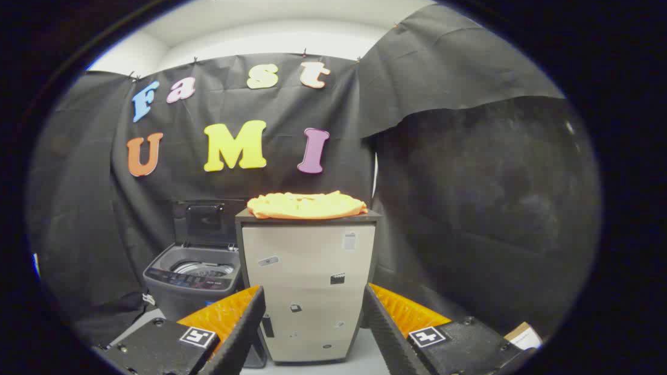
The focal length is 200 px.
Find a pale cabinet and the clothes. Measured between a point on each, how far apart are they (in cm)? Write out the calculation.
Pale cabinet: at (309, 289), depth ≈ 50.9 cm
Clothes: at (306, 205), depth ≈ 54.4 cm
Gap in the image plane ≈ 27.1 cm
Depth gap = 54.4 - 50.9 = 3.5 cm
Straight-line distance = sqrt(gap in the image plane^2 + depth gap^2) = sqrt(27.1^2 + 3.5^2) = 27.3 cm
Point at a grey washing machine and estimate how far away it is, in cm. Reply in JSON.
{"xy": [194, 281], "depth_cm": 50.0}
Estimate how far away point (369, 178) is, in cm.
106.6
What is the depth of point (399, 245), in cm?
89.1
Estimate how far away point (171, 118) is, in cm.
80.8
